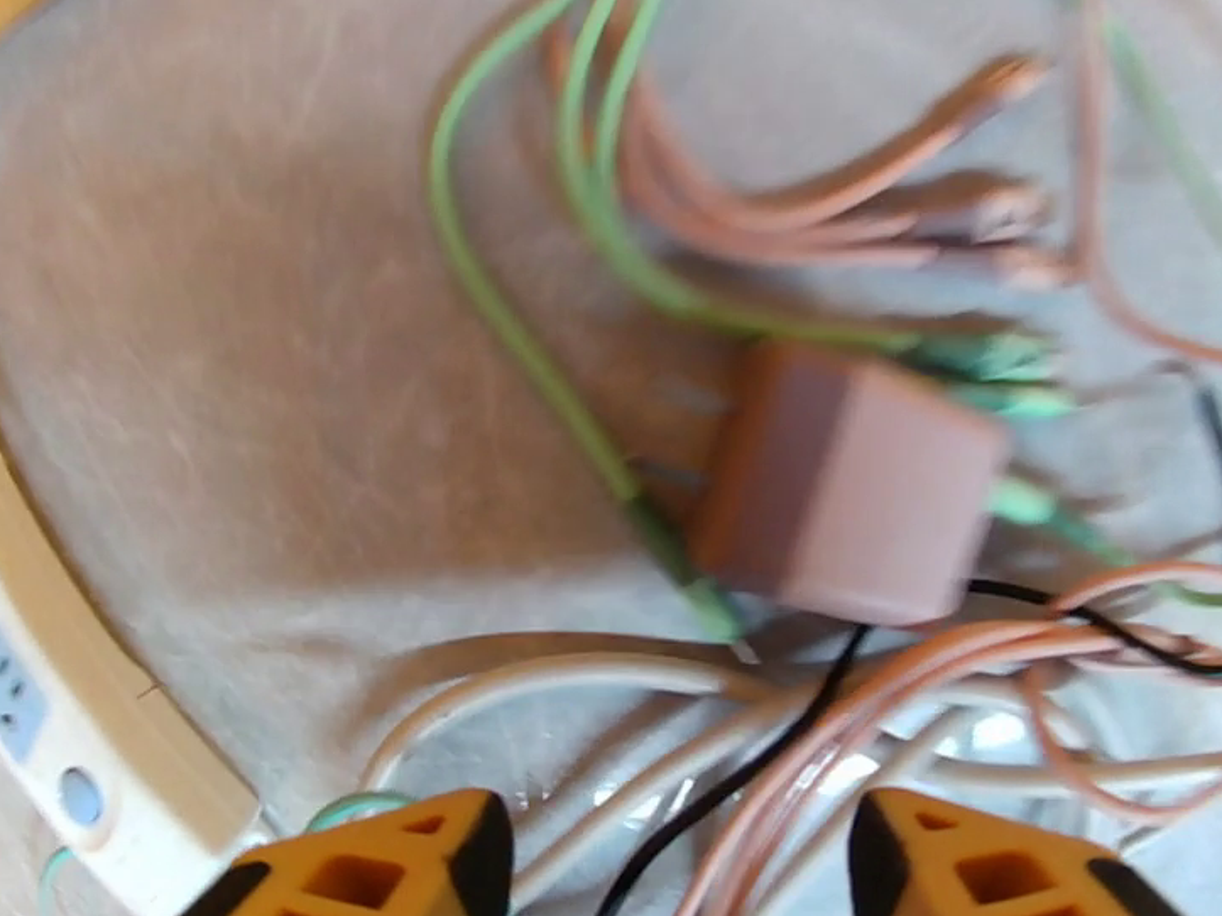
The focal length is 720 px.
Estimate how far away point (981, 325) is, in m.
0.137
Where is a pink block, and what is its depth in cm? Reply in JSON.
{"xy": [851, 482], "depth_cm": 11.1}
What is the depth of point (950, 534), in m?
0.116
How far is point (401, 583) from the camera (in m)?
0.131
